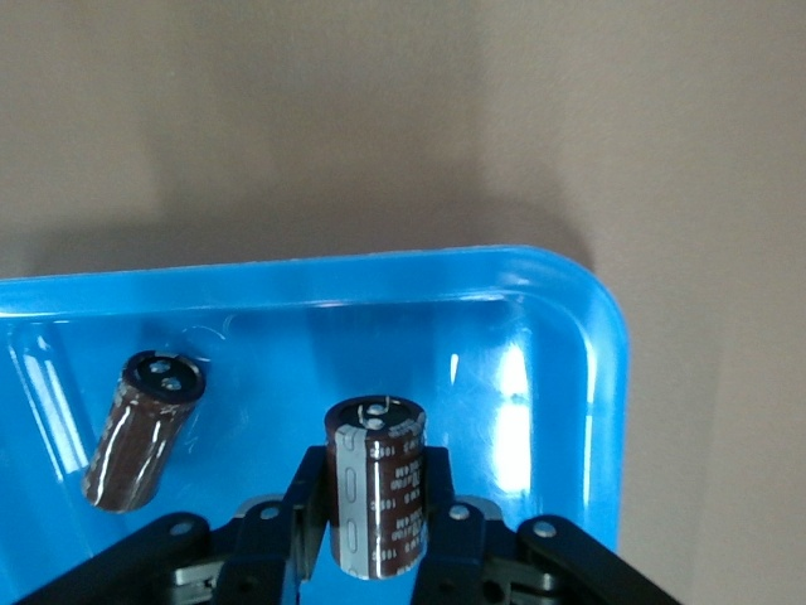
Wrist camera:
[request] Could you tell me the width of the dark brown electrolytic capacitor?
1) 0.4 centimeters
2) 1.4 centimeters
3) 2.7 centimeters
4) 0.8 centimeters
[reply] 3
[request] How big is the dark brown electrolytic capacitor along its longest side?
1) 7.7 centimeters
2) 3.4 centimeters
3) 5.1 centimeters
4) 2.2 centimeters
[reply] 3
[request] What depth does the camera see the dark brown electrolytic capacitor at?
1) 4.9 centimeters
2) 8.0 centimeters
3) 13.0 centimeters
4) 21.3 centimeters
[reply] 3
